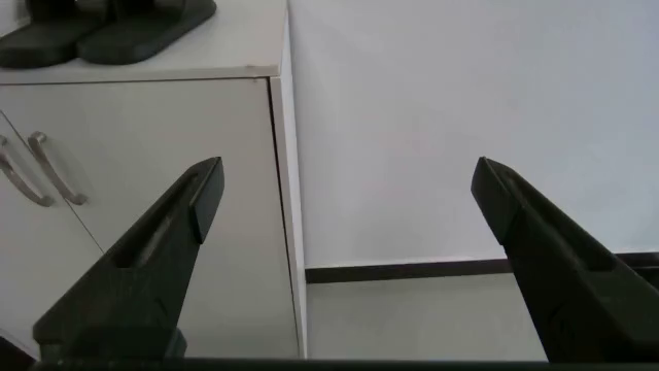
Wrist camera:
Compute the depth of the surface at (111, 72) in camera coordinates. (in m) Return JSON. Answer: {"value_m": 0.306}
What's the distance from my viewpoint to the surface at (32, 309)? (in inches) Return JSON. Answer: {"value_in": 22.4}
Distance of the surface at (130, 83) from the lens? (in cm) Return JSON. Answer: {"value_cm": 31.1}
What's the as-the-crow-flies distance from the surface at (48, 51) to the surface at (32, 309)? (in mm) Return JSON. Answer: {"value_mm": 493}
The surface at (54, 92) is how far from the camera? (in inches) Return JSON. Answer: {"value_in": 12.4}
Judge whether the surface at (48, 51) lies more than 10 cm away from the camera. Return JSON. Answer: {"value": true}
